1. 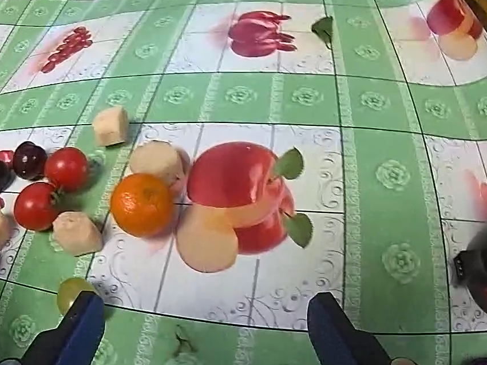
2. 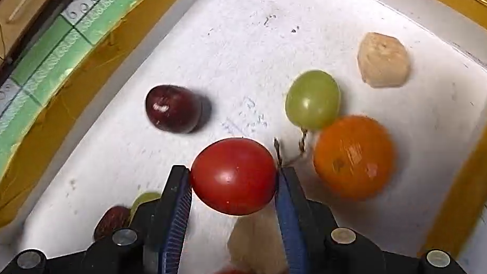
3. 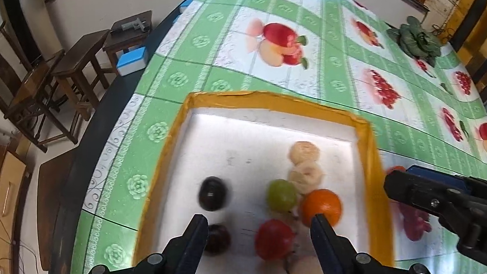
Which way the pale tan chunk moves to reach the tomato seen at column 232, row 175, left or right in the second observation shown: left.
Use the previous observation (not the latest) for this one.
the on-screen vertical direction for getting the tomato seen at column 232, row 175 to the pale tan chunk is up
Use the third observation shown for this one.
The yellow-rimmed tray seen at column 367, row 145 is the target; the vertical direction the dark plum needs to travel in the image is up.
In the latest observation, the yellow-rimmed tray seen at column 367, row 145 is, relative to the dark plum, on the right.
